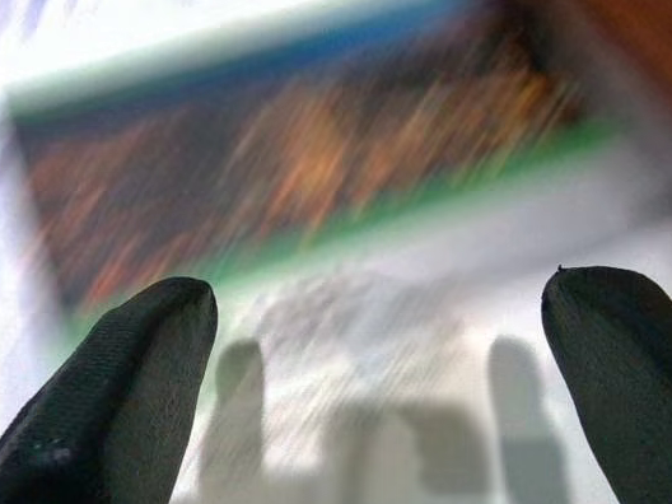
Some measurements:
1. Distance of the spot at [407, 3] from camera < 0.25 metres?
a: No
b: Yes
b
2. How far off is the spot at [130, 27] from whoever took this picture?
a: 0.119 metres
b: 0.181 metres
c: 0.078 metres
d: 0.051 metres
b
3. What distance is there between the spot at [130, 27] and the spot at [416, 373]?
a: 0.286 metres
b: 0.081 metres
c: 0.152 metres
c
